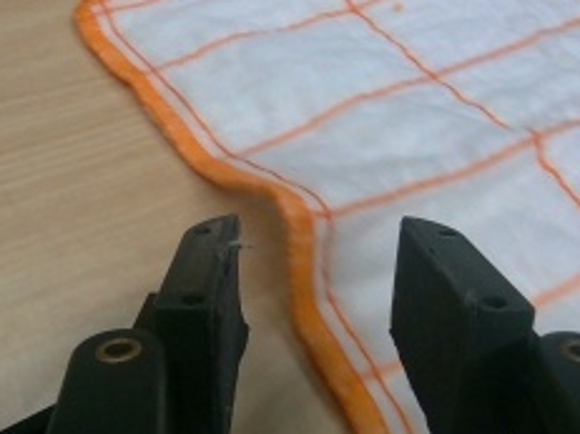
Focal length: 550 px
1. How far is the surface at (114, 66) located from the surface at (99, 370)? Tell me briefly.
Just about 0.140 m.
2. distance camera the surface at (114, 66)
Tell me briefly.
0.182 m, roughly.
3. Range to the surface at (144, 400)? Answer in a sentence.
It's 0.060 m away.
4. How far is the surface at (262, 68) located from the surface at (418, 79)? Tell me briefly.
Best guess: 0.055 m.
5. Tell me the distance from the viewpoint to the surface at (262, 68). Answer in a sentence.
It's roughly 0.189 m from the lens.
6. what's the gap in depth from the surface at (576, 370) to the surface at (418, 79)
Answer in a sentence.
The surface at (418, 79) is farther by 0.129 m.
